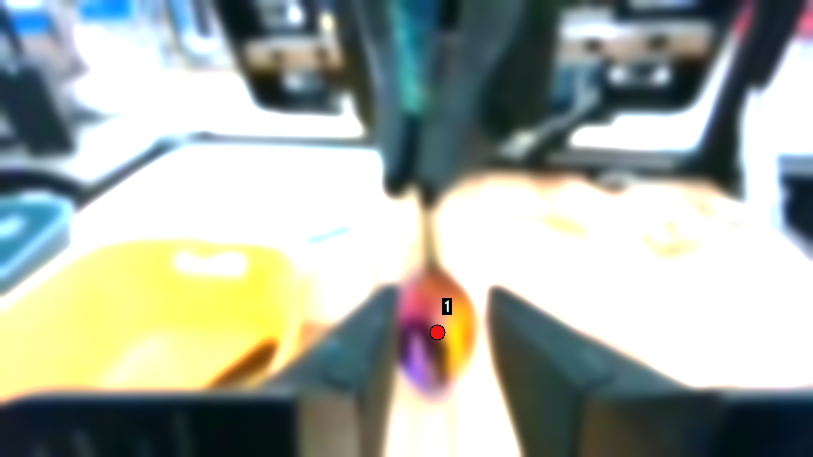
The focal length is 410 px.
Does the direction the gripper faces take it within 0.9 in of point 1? Yep.
